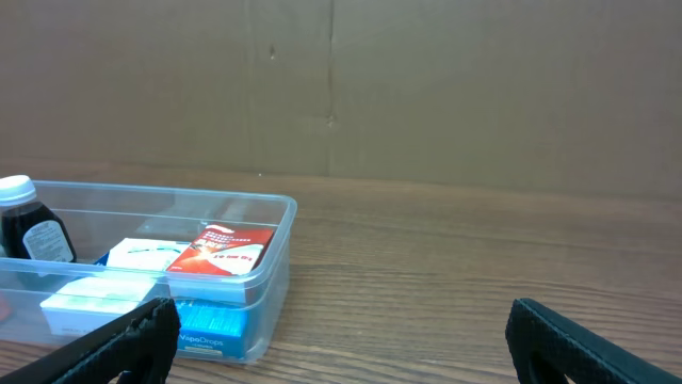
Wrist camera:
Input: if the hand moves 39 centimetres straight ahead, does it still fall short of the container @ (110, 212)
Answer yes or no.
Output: No
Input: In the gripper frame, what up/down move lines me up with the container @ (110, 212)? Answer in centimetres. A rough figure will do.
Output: Down: 11 centimetres
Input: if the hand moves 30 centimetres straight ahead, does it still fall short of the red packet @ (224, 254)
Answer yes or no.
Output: No
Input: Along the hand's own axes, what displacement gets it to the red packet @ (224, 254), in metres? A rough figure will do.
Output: Left: 0.10 metres, then down: 0.11 metres, then forward: 0.19 metres
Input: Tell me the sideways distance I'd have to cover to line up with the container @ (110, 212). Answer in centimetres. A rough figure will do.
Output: Left: 26 centimetres
